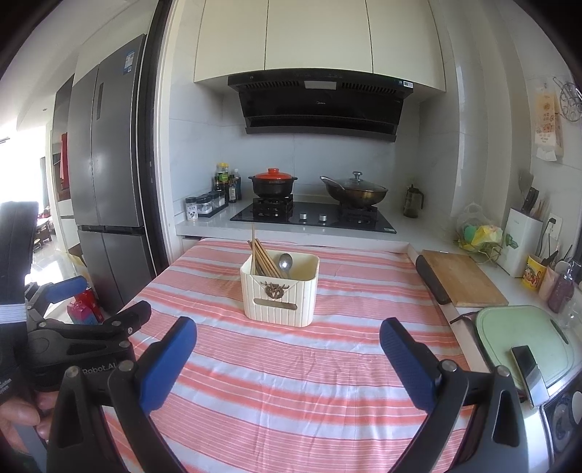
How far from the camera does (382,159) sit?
47.31 inches

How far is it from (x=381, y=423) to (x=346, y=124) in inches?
51.09

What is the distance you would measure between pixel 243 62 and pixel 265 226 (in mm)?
827

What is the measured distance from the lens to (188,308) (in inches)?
20.47

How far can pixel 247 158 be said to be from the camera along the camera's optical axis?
1.34 metres

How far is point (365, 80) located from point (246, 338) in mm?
1093

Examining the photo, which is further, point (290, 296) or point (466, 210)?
point (466, 210)

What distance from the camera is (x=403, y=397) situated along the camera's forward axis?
0.29 meters

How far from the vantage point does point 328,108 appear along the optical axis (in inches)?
39.53

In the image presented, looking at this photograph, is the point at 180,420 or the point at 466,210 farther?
the point at 466,210

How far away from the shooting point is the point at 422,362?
75 mm

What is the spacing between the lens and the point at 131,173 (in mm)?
816

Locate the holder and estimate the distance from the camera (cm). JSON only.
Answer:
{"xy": [279, 291], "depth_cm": 44.9}

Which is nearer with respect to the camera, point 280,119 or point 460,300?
point 460,300

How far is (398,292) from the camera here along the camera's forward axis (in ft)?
1.95

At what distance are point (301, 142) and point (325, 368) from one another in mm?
1244

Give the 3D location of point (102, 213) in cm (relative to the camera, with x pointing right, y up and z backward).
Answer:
(-107.1, 22.3, -95.2)

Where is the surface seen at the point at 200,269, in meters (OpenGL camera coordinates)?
(-0.287, -0.059, -0.699)
